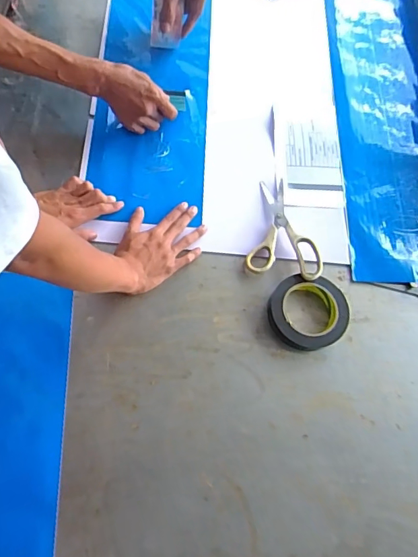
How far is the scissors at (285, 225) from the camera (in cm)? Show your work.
Opposite edges: (261, 182), (261, 273)
Real span parallel to the image plane ~ 14.4 cm
Span in the image = 273 - 182 = 91 px
Focal length ~ 450 px
Distance from the camera = focal length * real span / span in the image = 450 * 14.4 / 91 = 71.2 cm
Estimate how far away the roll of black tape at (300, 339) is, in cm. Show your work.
Opposite edges: (267, 312), (350, 312)
Real span parallel to the image plane ~ 12.4 cm
Span in the image = 350 - 267 = 83 px
Distance from the camera = focal length * real span / span in the image = 450 * 12.4 / 83 = 67.2 cm
